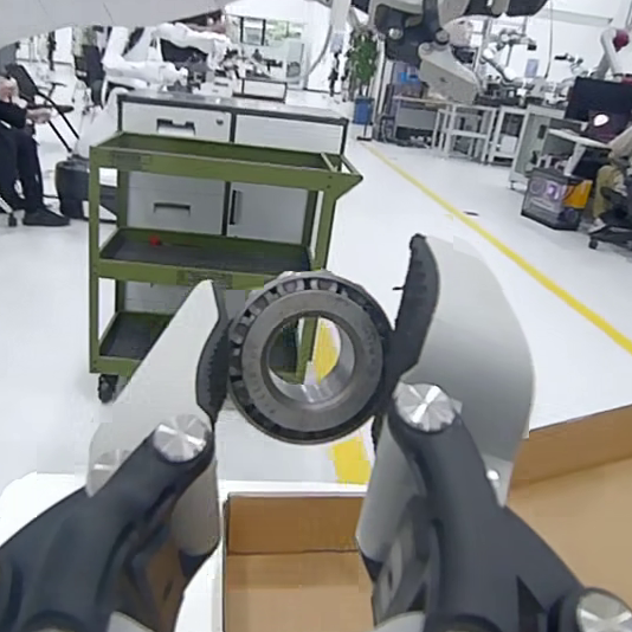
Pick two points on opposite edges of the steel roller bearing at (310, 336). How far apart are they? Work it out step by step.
Real size: about 3.6 cm
Edges: (310, 272), (310, 443)
Size in the image = 443 - 272 = 171 px
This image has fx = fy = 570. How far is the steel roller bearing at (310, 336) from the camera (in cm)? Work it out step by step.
Distance = focal length * real size / size in the image = 570 * 3.6 / 171 = 12.0 cm
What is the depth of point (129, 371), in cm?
160.1
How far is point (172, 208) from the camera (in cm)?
176.3
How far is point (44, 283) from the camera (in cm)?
225.3
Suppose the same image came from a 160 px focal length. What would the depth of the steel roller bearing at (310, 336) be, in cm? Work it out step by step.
Distance = focal length * real size / size in the image = 160 * 3.6 / 171 = 3.4 cm
